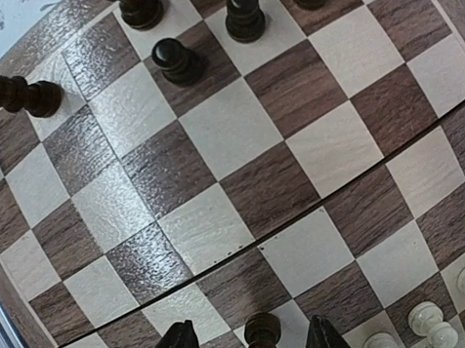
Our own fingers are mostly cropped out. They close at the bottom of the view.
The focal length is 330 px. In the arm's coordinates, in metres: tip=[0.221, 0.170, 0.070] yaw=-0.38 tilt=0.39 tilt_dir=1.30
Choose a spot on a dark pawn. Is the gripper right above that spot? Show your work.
Dark pawn: pixel (245, 21)
Where the gripper would land: (254, 287)
Error right in the image ≈ 0.001 m
Error up in the image ≈ 0.103 m
Image right, in the arm's axes = (cos(yaw), sin(yaw)) = (cos(-0.38), sin(-0.38)) = (0.929, -0.371)
Image up, in the arm's axes = (-sin(yaw), cos(yaw)) = (0.371, 0.929)
Move = error right · image right + error up · image up = 0.001 · (0.929, -0.371) + 0.103 · (0.371, 0.929) = (0.039, 0.095) m
Target = tip + move = (0.221, 0.170) + (0.039, 0.095) = (0.260, 0.265) m
Distance to move = √(0.039² + 0.095²) = 0.103 m
Lined up (within 0.02 m)? 0.103 ≥ 0.02, so no
